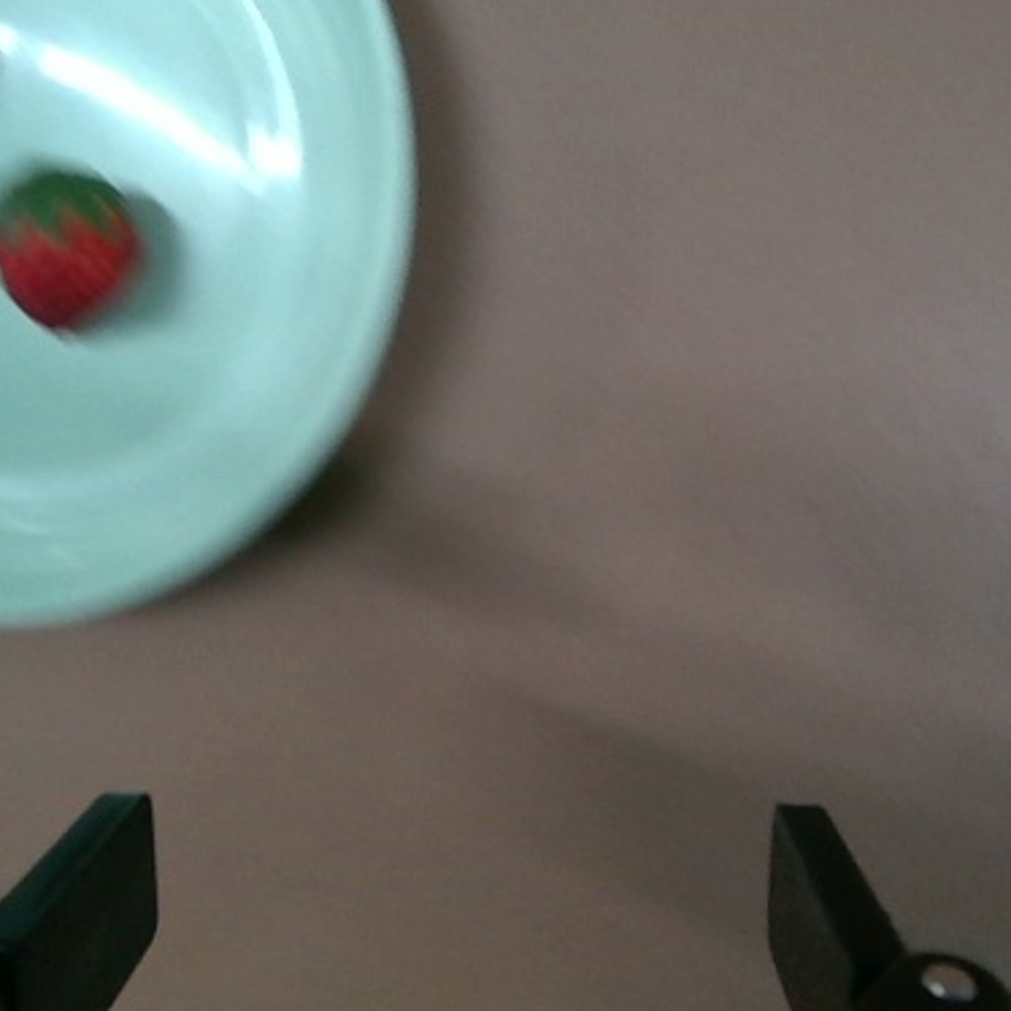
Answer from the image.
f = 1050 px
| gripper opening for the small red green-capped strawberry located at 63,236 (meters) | 0.030 |
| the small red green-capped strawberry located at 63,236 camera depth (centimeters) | 21.6 |
